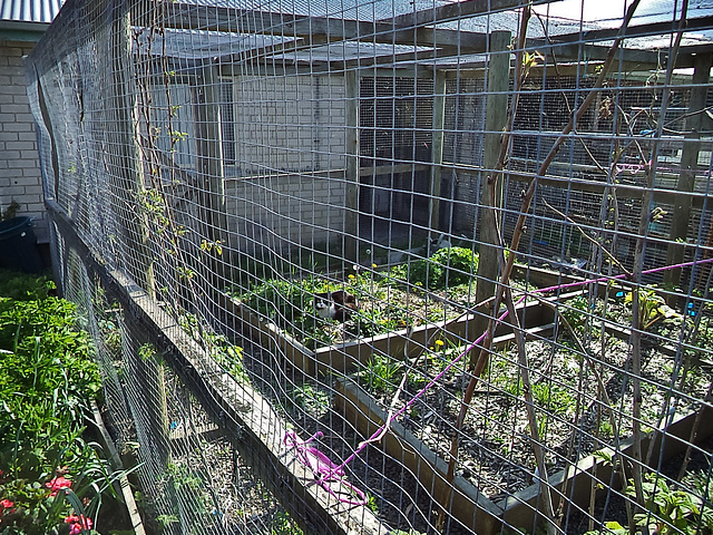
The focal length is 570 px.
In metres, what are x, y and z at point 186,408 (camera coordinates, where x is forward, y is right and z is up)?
(2.45, -0.73, -0.61)

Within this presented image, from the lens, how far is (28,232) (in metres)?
7.27

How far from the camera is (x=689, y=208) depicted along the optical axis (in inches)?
204

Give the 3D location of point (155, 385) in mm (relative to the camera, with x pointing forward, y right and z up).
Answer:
(2717, -962, -562)

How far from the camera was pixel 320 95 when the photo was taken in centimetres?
823

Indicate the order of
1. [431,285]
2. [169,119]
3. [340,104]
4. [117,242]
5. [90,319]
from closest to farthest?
1. [169,119]
2. [117,242]
3. [90,319]
4. [431,285]
5. [340,104]

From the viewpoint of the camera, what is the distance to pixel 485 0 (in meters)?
2.55

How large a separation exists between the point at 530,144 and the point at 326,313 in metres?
3.49

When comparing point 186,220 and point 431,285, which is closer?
point 186,220

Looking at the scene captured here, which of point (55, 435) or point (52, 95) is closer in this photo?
point (55, 435)

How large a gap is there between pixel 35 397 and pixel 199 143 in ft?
6.53

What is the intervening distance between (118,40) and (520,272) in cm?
477

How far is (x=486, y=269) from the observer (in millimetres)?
4395

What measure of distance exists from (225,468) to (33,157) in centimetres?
664

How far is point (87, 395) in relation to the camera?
3826 millimetres

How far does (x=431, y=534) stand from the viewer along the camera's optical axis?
2.62 metres

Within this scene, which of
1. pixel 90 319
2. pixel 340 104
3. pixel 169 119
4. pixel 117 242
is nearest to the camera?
pixel 169 119

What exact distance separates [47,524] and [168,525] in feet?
1.94

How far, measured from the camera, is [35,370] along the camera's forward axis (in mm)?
3600

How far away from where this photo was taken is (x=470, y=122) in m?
8.24

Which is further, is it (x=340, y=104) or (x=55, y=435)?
(x=340, y=104)

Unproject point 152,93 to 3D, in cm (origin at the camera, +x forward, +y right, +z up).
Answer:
(253, -91, 78)

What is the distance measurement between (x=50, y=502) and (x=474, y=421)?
2381mm
